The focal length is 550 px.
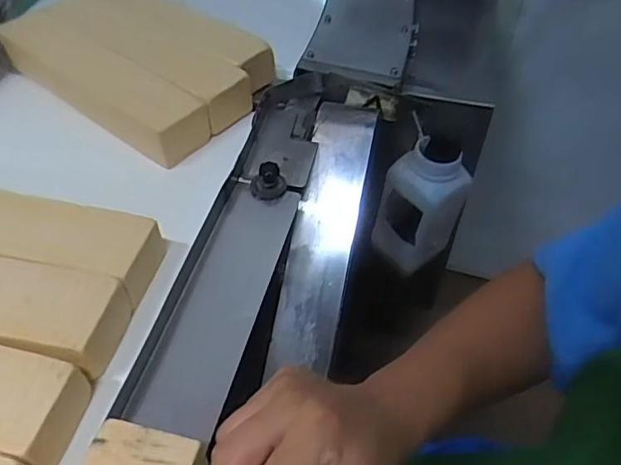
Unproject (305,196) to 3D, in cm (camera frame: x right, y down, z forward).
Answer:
(-0.6, -4.5, 68.5)

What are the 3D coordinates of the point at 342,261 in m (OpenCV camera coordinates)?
(0.040, 0.037, 0.696)

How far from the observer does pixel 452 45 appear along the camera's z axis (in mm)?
1123

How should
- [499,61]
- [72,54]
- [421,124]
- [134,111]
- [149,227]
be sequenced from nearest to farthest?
1. [149,227]
2. [134,111]
3. [72,54]
4. [421,124]
5. [499,61]

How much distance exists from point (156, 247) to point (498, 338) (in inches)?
13.35

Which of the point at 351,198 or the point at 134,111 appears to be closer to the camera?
the point at 134,111

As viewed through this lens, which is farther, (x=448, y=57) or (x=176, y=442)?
(x=448, y=57)

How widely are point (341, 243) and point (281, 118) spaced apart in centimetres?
19.6

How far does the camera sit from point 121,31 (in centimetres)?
71.8

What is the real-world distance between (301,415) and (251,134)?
474mm

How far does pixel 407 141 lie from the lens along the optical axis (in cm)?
81.6

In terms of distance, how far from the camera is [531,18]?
1253mm

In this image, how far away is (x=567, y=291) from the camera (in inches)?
15.90

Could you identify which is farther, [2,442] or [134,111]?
[134,111]

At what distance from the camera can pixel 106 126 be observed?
2.362 feet

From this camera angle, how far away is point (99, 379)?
18.86 inches

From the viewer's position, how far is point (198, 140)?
709 millimetres

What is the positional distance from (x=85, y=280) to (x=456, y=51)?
0.93 meters

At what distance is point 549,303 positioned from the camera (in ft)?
1.33

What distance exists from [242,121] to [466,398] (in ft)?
1.67

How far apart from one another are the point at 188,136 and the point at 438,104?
0.38 m

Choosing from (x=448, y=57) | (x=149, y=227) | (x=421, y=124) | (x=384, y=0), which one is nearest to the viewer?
(x=149, y=227)

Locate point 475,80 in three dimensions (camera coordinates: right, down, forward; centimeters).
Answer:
(38.0, -34.9, 126.7)
